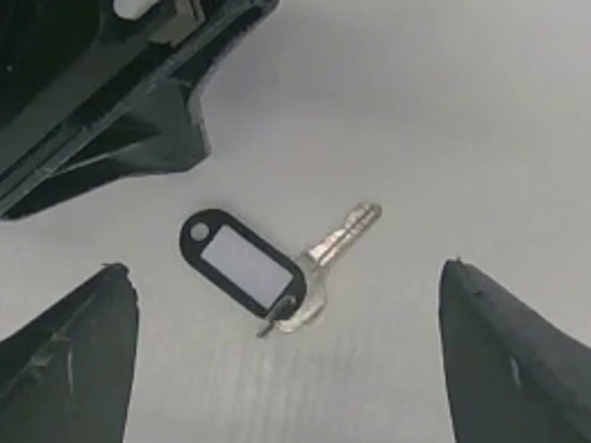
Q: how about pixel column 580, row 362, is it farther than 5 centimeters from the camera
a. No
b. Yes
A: b
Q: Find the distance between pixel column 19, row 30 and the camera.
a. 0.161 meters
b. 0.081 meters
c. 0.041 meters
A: a
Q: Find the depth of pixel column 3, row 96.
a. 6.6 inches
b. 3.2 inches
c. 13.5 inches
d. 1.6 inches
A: a
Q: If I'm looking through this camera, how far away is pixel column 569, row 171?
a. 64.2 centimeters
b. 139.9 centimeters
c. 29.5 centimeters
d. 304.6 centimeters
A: c
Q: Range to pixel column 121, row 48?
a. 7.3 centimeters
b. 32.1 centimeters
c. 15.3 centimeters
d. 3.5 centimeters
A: c
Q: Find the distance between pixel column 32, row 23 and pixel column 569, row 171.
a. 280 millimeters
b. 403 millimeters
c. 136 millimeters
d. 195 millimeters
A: d
